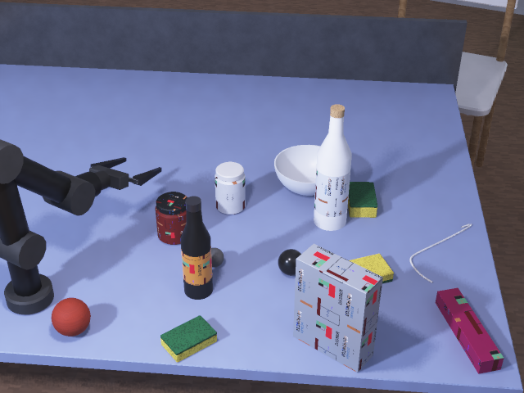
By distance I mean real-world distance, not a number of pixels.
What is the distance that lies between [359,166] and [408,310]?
1.734ft

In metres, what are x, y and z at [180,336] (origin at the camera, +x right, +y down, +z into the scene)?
(-0.155, 0.268, 1.493)

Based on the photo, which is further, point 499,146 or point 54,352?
point 499,146

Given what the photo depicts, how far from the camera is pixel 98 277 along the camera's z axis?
1.67 meters

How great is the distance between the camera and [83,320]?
149.6 cm

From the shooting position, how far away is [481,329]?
150.1 centimetres

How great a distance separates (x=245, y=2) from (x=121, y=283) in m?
3.12

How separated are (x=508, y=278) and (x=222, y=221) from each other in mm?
1195

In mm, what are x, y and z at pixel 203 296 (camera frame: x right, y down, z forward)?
(-120, 206, 1612)

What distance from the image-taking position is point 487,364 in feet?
4.74

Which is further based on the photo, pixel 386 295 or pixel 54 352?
pixel 386 295

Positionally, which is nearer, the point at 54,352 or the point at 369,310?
the point at 369,310

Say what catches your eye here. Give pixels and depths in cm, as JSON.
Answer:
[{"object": "sponge", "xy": [362, 200], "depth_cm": 183.7}]

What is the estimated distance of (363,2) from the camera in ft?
14.70

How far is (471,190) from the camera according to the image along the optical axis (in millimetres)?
1932

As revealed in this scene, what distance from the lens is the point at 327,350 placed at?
1482mm

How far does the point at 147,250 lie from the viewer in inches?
68.57

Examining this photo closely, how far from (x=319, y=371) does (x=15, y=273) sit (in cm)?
62.1
